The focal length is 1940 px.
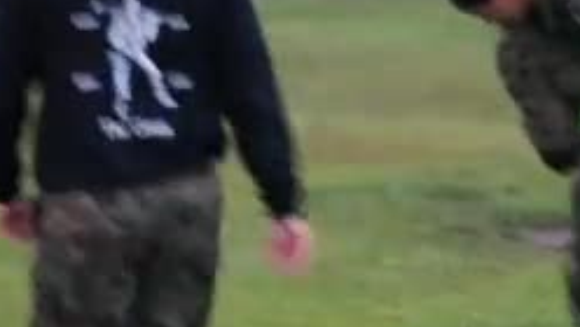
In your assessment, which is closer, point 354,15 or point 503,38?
point 503,38

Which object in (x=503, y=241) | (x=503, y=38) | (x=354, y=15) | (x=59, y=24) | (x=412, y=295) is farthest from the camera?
(x=354, y=15)

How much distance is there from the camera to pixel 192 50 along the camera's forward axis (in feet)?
14.4

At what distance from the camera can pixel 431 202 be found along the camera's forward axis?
1147cm

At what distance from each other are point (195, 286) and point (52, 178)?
419 mm

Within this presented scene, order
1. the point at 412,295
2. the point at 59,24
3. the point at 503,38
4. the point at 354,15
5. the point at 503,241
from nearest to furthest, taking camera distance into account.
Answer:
the point at 59,24
the point at 503,38
the point at 412,295
the point at 503,241
the point at 354,15

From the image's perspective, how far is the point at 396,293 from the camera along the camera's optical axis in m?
8.58

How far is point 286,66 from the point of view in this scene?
23.2 meters

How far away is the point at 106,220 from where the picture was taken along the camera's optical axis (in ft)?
14.2

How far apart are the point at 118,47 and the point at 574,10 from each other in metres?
1.32

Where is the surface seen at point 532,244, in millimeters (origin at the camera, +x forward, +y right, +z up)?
(10104, 1262, -421)

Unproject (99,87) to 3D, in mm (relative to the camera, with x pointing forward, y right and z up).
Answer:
(4321, -422, 168)

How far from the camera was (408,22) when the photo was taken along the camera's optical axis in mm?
31413

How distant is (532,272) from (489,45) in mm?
17426

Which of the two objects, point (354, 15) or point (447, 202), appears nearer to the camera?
point (447, 202)

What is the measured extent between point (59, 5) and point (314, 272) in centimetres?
487

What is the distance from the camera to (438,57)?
949 inches

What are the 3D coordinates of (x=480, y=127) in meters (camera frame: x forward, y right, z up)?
(16.09, 1.58, 0.30)

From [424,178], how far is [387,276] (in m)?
3.51

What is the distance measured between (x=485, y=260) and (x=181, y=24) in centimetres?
537

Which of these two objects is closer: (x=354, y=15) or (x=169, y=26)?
(x=169, y=26)

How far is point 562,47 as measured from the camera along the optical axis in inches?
205

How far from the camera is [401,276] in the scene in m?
8.98
